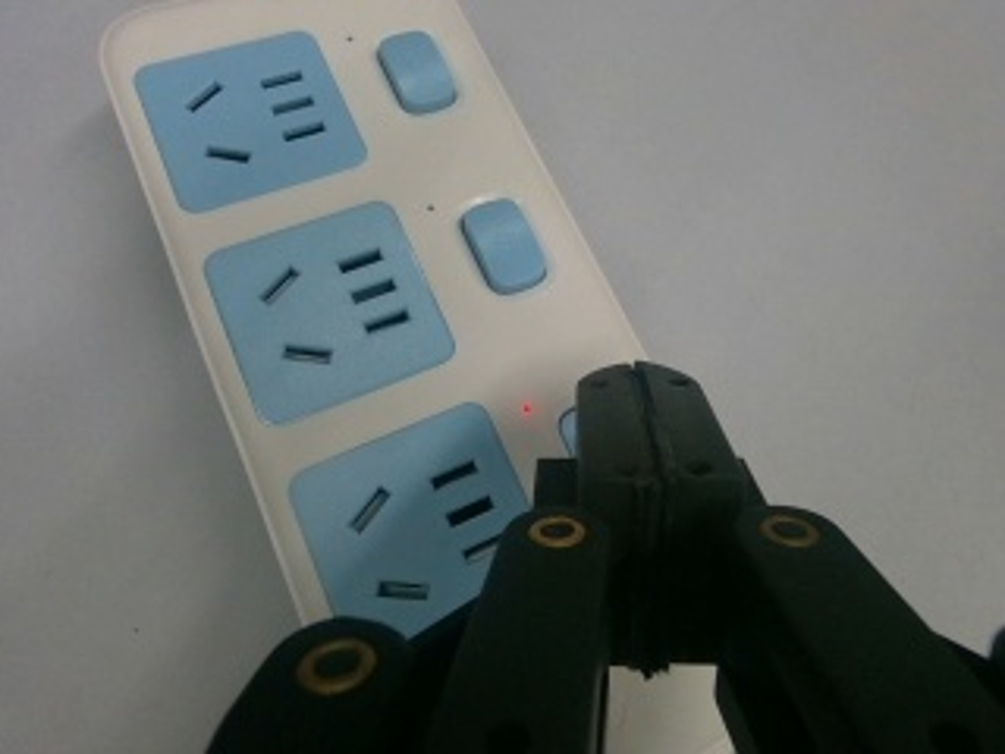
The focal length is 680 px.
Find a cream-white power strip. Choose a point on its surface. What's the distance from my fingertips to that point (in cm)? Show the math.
Where the fingertips would meet: pixel (626, 422), depth ≈ 11.4 cm
Cream-white power strip: pixel (240, 337), depth ≈ 11.5 cm
Ahead = object depth - fingertip depth = 11.5 - 11.4 = 0.1 cm
Right of the fingertips ≈ -6.5 cm
Down from the fingertips ≈ -1.4 cm
Distance = sqrt(ahead^2 + right^2 + down^2) = sqrt(0.1^2 + (-6.5)^2 + (-1.4)^2) = 6.6 cm
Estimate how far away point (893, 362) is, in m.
0.168
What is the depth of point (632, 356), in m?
0.128
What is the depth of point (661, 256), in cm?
16.7
